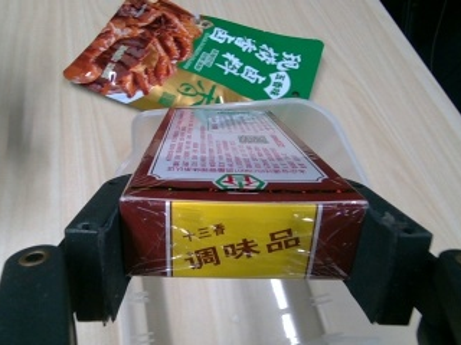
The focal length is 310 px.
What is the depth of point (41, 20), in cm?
34.0
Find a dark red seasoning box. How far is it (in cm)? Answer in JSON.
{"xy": [239, 209], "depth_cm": 7.2}
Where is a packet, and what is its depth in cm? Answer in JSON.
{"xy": [169, 58], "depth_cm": 31.6}
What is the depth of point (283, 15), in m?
0.39
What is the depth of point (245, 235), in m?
0.07
